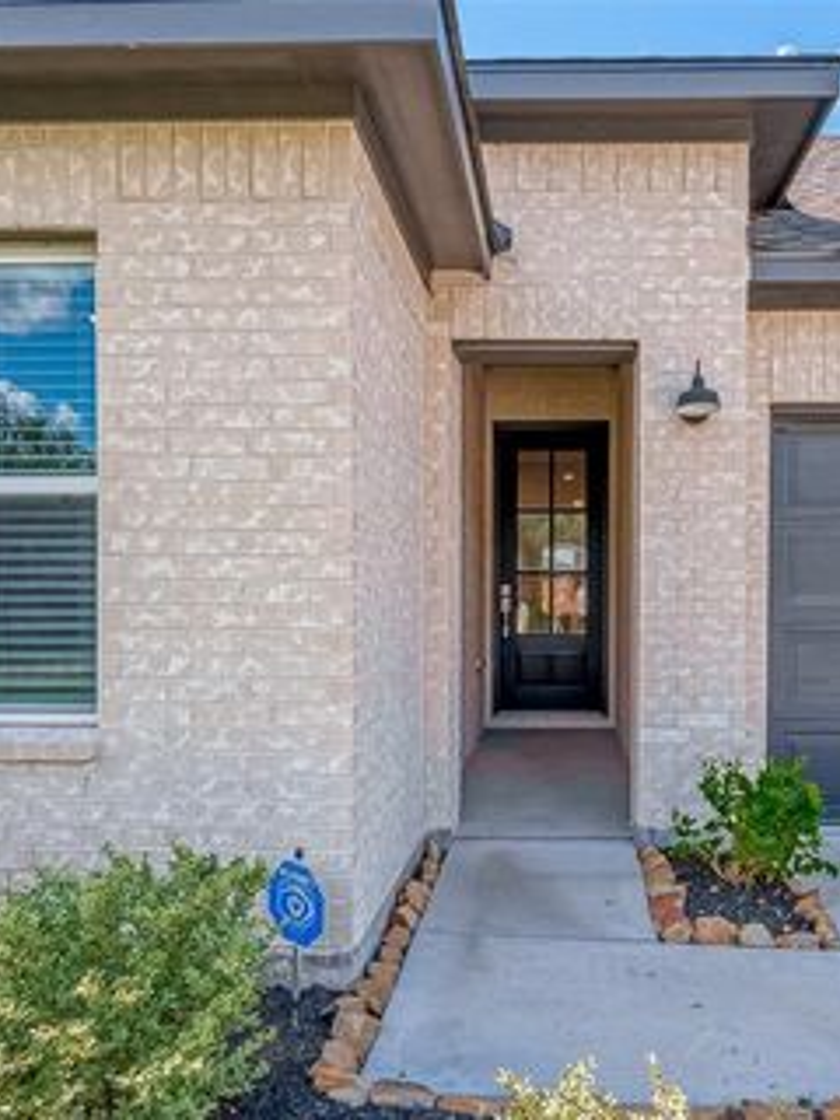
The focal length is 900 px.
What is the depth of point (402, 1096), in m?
2.75
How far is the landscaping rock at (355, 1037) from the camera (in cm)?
310.5
